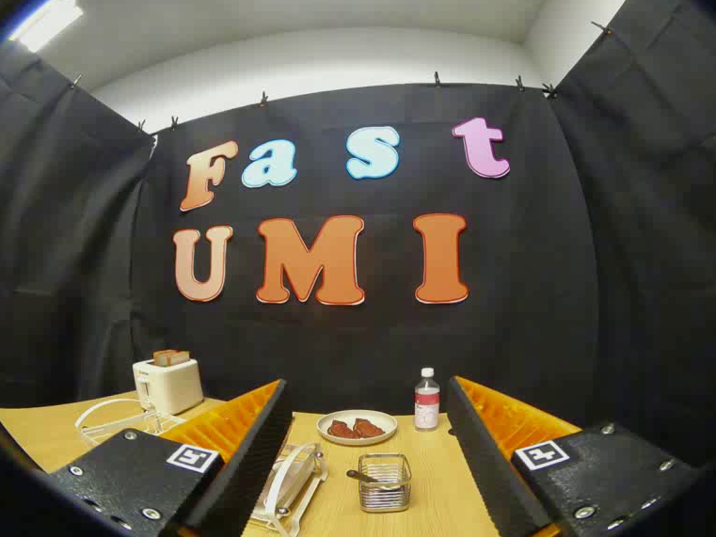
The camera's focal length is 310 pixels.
depth of the white toaster at (x=168, y=384)
I'd say 61.9 cm.
Okay, point (x=312, y=178) versus the white dish at (x=356, y=426): which one's closer to the camera?
The white dish at (x=356, y=426), by the look of it.
Measure how far the white dish at (x=356, y=426) and the white toaster at (x=168, y=384) are from each other.
Approximately 48.0 cm.
Which one is deeper in the image, the small bottle at (x=426, y=400) or point (x=455, y=352)?
That would be point (x=455, y=352).
Give me the range from the camera to point (x=421, y=237).
Depth: 90.4 cm.
How far away from the viewer does point (x=563, y=126) sit?
Estimated at 90.3 cm.
Depth of point (x=589, y=418) from the viewer?
The depth is 63.9 cm.
Tell me if point (x=174, y=307) is beyond 200 cm from the camera.
No.
